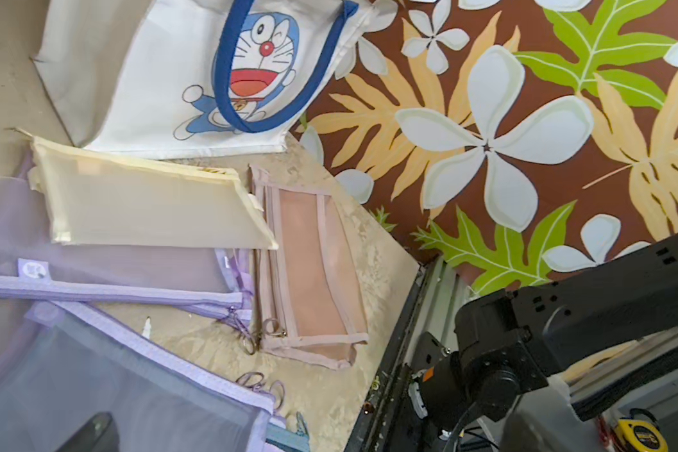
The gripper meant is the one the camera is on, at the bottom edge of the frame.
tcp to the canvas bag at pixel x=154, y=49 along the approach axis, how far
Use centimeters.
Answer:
~33.9 centimeters
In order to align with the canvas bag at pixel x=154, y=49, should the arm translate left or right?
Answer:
Left
